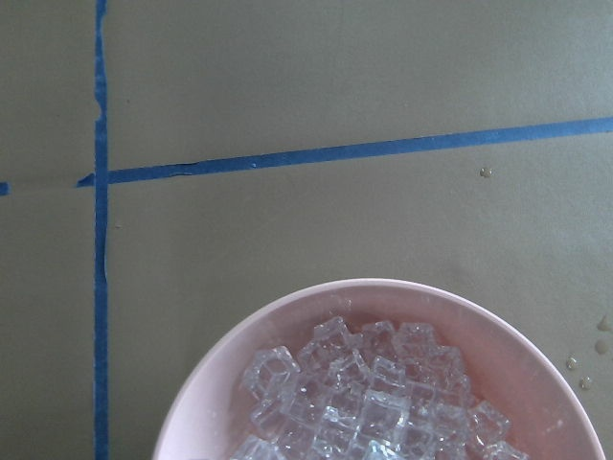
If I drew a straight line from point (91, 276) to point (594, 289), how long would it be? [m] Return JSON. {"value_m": 0.347}
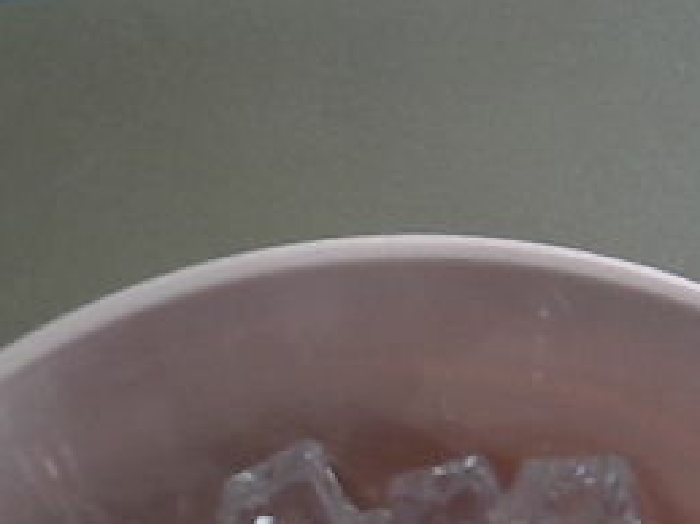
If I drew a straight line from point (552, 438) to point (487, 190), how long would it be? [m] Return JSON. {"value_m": 0.077}
